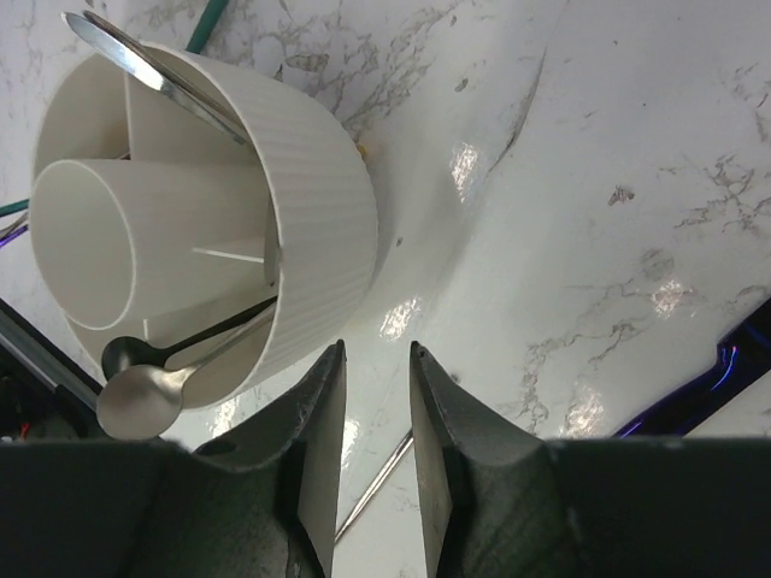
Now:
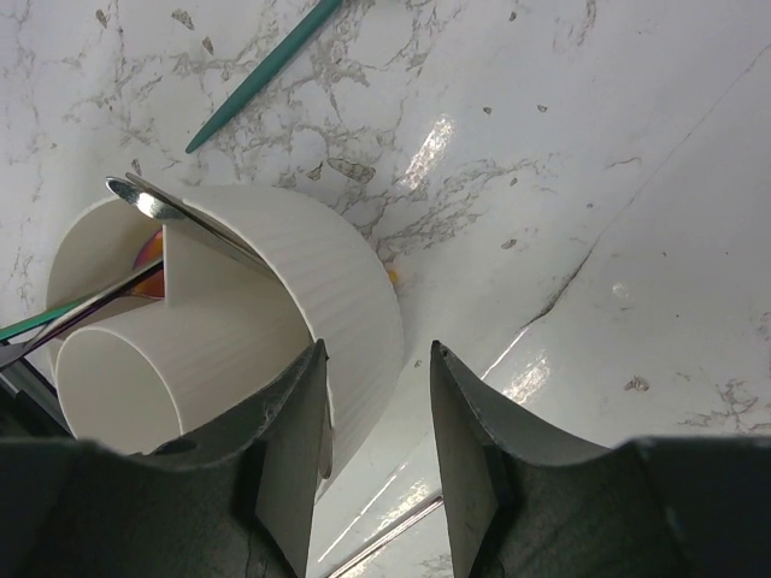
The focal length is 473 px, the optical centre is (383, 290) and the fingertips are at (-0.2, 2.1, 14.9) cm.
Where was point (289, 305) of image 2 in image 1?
[258, 176]
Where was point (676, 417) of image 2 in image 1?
[671, 220]
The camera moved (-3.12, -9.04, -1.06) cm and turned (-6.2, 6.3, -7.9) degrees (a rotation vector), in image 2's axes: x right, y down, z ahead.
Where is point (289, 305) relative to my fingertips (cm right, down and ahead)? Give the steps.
Same point in image 1: (258, 176)
Lens distortion: small
Without the rotation = (258, 176) rotated by (6.2, -6.3, 7.9) degrees = (217, 94)
Shift in y = 94 - 305 = -211 px
Pixels from centre = 94 - 290 = -196 px
Depth = (focal length × move down - pixels from centre × move ahead) / shift = (473 × (-9.04) - (-196) × (-1.06)) / (-211) = (-4275.92 - 207.76) / (-211) = -4483.68 / (-211) = 21.2 cm
Right of the camera = (x - centre x) × depth / focal length = (289 - 383) × 21.2 / 473 = -4.2 cm
Down from the camera = (y - centre y) × depth / focal length = (305 - 290) × 21.2 / 473 = 0.7 cm
Offset = (right, down, depth) - fingertips = (-4.2, 0.7, 21.2) - (-0.2, 2.1, 14.9) = (-4.0, -1.4, 6.3) cm
If I closed now, would that point be between the fingertips? no
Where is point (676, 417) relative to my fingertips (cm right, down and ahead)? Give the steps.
Same point in image 1: (671, 220)
Lens distortion: small
Without the rotation = (671, 220) rotated by (6.2, -6.3, 7.9) degrees = (618, 208)
Shift in y = 208 - 417 = -209 px
Pixels from centre = 208 - 290 = -82 px
Depth = (focal length × move down - pixels from centre × move ahead) / shift = (473 × (-9.04) - (-82) × (-1.06)) / (-209) = (-4275.92 - 86.92) / (-209) = -4362.84 / (-209) = 20.9 cm
Right of the camera ≈ 13.1 cm
Down from the camera ≈ 5.7 cm
Offset = (right, down, depth) - fingertips = (13.1, 5.7, 20.9) - (-0.2, 2.1, 14.9) = (13.3, 3.6, 6.0) cm
If I closed now, would that point be between the fingertips? no
